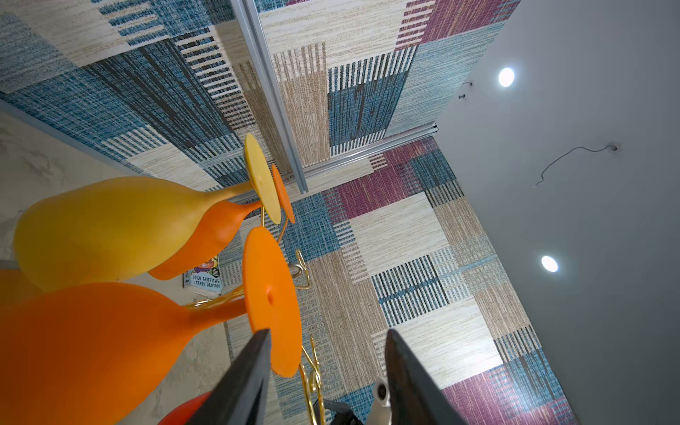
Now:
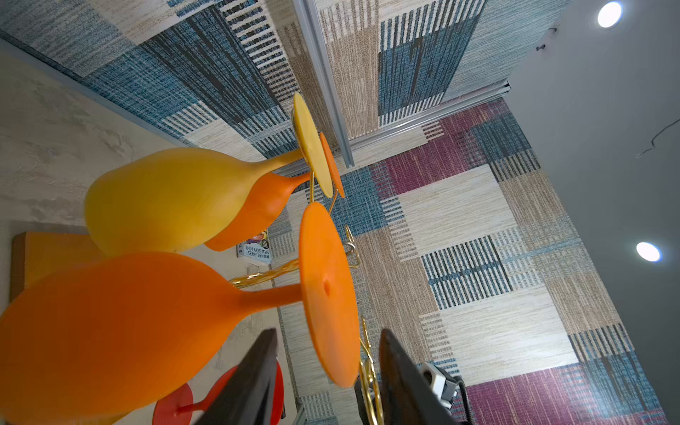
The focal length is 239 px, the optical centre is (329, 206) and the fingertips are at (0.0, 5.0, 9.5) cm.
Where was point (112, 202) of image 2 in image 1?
[49, 231]
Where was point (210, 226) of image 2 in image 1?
[157, 253]
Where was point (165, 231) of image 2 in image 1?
[107, 260]
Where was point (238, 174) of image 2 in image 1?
[188, 202]
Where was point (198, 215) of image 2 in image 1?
[144, 243]
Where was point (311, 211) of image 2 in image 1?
[255, 231]
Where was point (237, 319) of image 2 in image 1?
[186, 338]
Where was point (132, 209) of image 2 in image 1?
[74, 237]
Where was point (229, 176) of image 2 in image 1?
[179, 205]
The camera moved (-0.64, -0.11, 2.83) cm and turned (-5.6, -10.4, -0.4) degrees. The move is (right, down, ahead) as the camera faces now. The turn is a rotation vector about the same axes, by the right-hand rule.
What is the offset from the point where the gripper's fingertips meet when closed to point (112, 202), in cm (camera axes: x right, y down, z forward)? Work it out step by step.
In image 1: (49, 231)
Lens distortion: small
Without the rotation = (49, 231) rotated by (5.6, 10.4, 0.4) degrees = (135, 204)
Disparity in x = 135 − 112 = 23 px
Pixels from centre = 135 − 329 = -194 px
Depth = (focal length × move right − pixels from centre × move ahead) ÷ disparity = (239 × (-0.64) − (-194) × 2.83) ÷ 23 = (-152.96 − (-549.02)) ÷ 23 = 396.06 ÷ 23 = 17.2 cm
Right of the camera = (x − centre x) × depth ÷ focal length = (112 − 329) × 17.2 ÷ 239 = -15.6 cm
Down from the camera = (y − centre y) × depth ÷ focal length = (202 − 206) × 17.2 ÷ 239 = -0.3 cm
Offset = (right, down, depth) − fingertips = (-15.6, -0.3, 17.2) − (0.0, 5.0, 9.5) = (-15.6, -5.3, 7.7) cm
Would closing now pinch that exact spot? no
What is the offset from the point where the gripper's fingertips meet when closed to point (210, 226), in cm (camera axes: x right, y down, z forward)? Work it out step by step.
In image 1: (157, 253)
Lens distortion: small
Without the rotation = (157, 253) rotated by (5.6, 10.4, 0.4) degrees = (217, 225)
Disparity in x = 217 − 210 = 7 px, too small to triangulate
Depth by eye ≈ 18.4 cm
Right of the camera = (x − centre x) × depth ÷ focal length = (210 − 329) × 18.4 ÷ 239 = -9.2 cm
Down from the camera = (y − centre y) × depth ÷ focal length = (226 − 206) × 18.4 ÷ 239 = 1.5 cm
Offset = (right, down, depth) − fingertips = (-9.2, 1.5, 18.4) − (0.0, 5.0, 9.5) = (-9.2, -3.5, 8.9) cm
Would closing now pinch that exact spot? no
